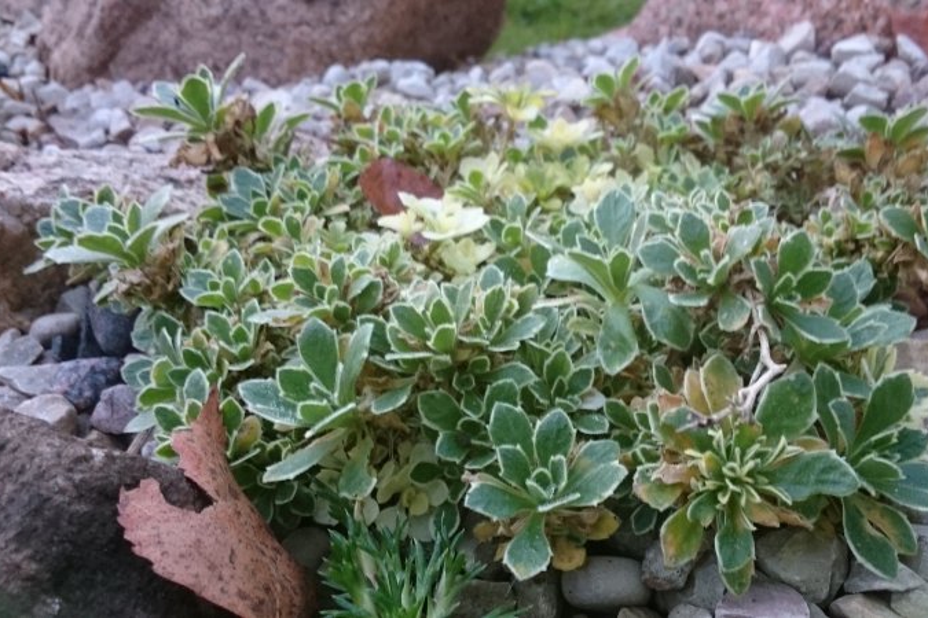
How far should the jaws open to grab the green leaf at <814, 475>, in cm? Round it. Tell me briefly.
Around 1 cm across.
Compare the depth of the green leaf at <814, 475> and the aubrieta 'silberland' at <547, 316>. Which is farther? Tell me briefly.
The farther one is the aubrieta 'silberland'.
Estimate the distance from the camera to the pebble at <65, 379>. I need it in cm. Round it. Tell me briefly.
It's roughly 48 cm from the lens.
